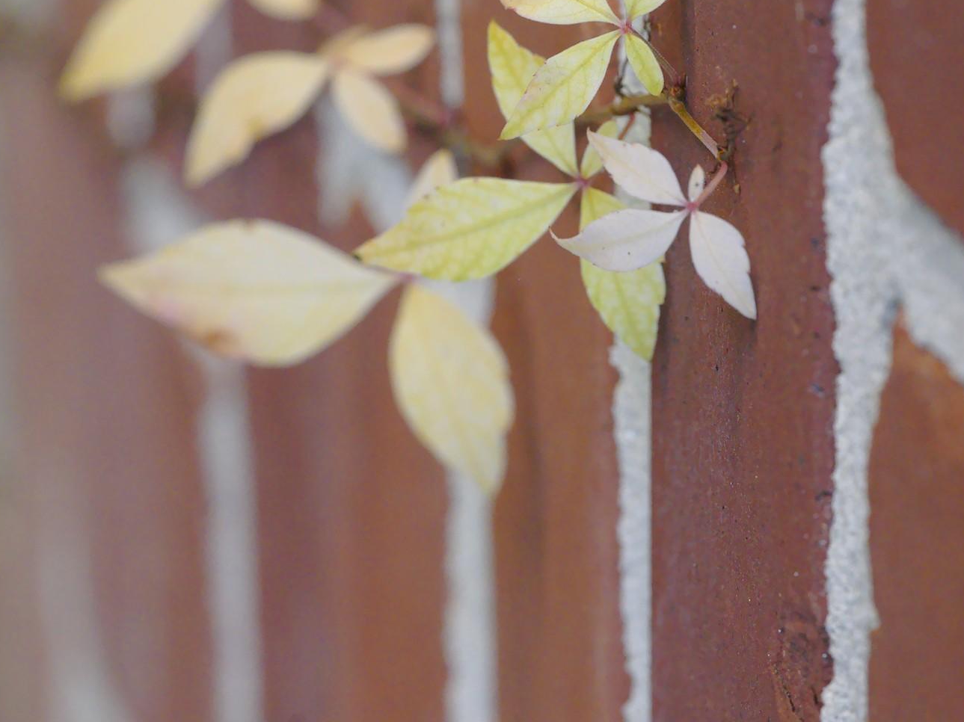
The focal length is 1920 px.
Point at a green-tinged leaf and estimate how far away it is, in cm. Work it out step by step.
Pixel: (250, 290)
Opposite edges: (99, 274), (377, 299)
Apparent span = √((377 - 99)² + (299 - 274)²) = 279 px
Actual span ≈ 4.2 cm
Depth = focal length × actual span / apparent span = 1920 × 4.2 / 279 = 28.9 cm
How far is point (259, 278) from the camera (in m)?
0.289
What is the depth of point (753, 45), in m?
0.242
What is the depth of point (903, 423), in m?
0.234
